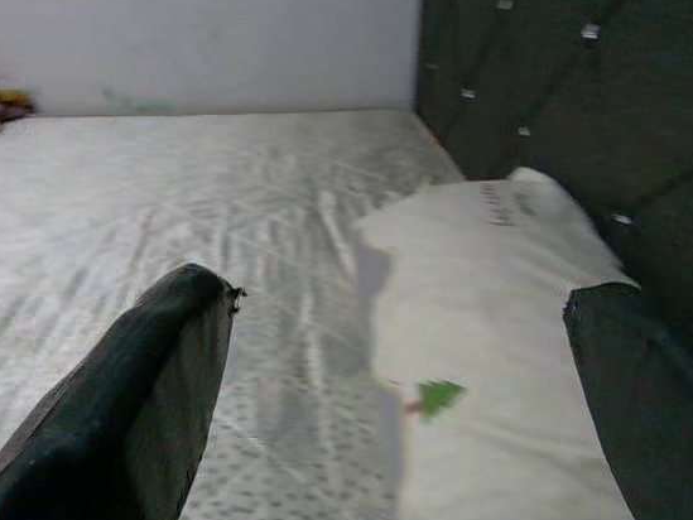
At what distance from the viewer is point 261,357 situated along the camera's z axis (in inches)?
25.64

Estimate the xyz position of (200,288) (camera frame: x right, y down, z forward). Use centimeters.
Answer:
(-2.5, 0.5, 8.9)

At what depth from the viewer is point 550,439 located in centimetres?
37.8

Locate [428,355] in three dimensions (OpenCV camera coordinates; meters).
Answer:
(0.077, 0.090, 0.478)

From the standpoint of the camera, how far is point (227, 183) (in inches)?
41.82

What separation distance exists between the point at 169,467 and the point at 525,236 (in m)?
0.565

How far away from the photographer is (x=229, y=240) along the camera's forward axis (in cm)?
88.3

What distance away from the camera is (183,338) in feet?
0.246

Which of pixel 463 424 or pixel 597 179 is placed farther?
pixel 597 179

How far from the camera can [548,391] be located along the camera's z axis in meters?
0.405

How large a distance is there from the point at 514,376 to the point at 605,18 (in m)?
0.471

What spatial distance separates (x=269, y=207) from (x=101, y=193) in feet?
1.104

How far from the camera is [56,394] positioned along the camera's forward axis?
62mm

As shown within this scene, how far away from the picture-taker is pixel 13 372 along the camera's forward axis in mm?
626

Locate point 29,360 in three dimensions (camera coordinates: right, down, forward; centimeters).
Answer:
(-39.3, 12.5, 64.3)

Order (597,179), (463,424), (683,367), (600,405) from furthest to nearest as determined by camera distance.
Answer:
1. (597,179)
2. (463,424)
3. (600,405)
4. (683,367)

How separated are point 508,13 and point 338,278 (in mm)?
527

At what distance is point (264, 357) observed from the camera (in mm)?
652

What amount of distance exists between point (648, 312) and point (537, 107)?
0.787 metres

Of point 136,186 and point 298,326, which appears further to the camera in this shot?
point 136,186

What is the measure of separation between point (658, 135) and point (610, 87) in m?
0.105

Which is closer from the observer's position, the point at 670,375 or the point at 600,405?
the point at 670,375

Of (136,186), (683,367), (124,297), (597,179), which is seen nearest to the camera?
(683,367)
